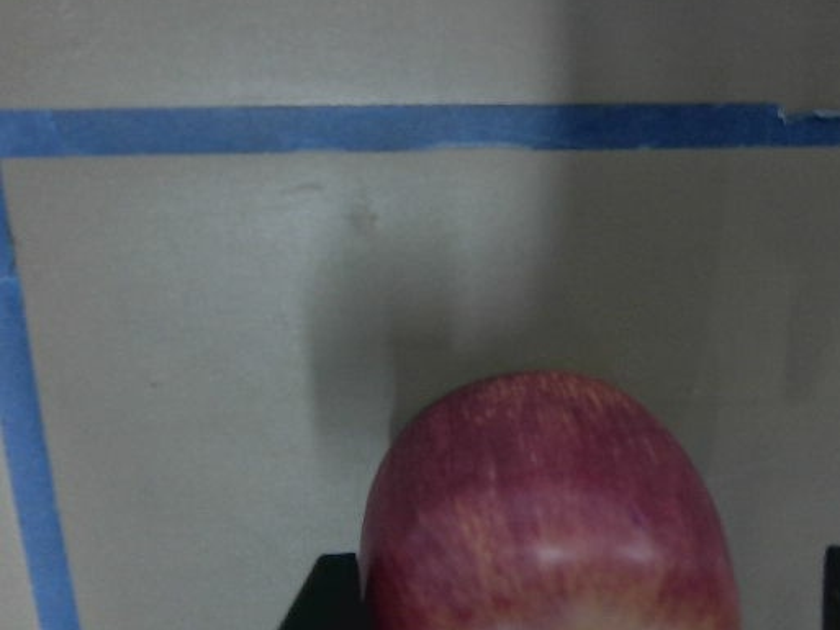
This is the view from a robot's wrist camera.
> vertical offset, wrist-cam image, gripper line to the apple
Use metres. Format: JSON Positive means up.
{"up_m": 0.020}
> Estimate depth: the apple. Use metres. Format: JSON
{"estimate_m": 0.124}
